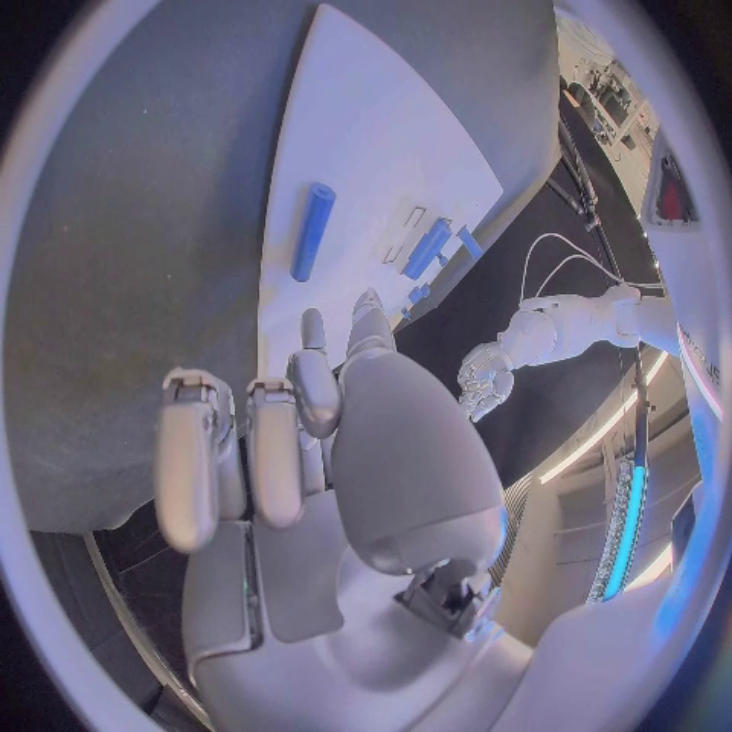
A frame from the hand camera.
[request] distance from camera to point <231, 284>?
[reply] 108 mm
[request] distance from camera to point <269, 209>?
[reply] 86 mm
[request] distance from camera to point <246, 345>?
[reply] 165 mm
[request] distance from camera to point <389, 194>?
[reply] 131 mm
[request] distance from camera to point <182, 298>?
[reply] 87 mm
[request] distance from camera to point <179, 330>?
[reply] 99 mm
